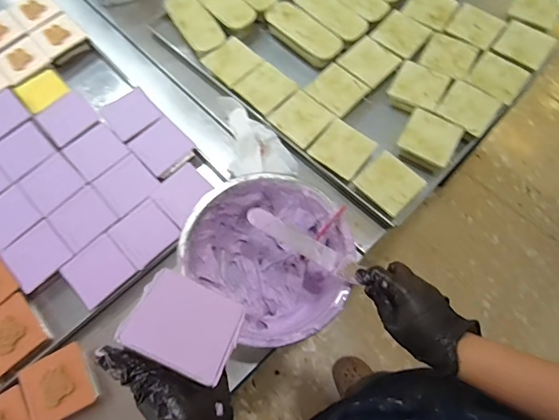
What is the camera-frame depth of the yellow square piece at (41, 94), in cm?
77.0
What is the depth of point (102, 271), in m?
0.637
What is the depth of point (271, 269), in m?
0.559
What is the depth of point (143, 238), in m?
0.648
